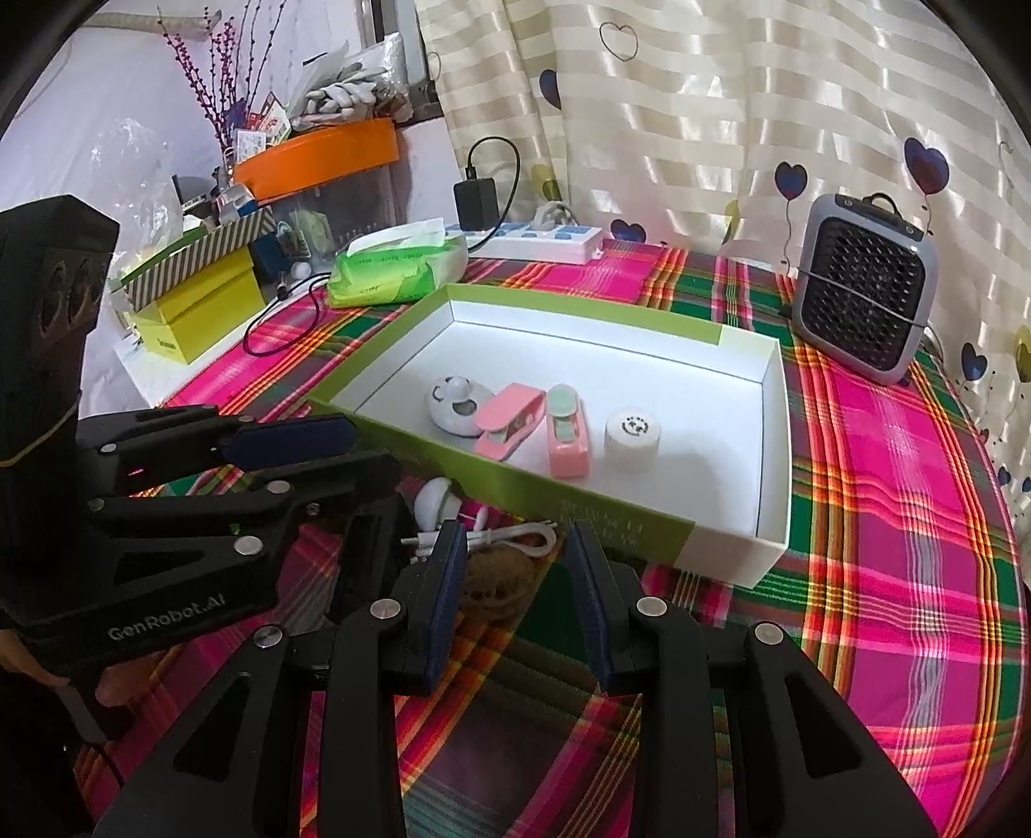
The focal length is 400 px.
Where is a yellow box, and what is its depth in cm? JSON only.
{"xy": [205, 307], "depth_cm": 36.7}
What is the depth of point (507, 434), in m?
0.191
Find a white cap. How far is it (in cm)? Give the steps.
Pixel: (631, 432)
Edges: (629, 471), (635, 408)
Apparent span = √((635 − 629)² + (471 − 408)²) = 63 px
Actual span ≈ 3.1 cm
Depth = focal length × actual span / apparent span = 400 × 3.1 / 63 = 19.7 cm
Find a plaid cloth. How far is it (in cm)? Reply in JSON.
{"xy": [477, 760], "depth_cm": 10.1}
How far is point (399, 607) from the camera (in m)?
0.079
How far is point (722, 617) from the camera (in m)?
0.129
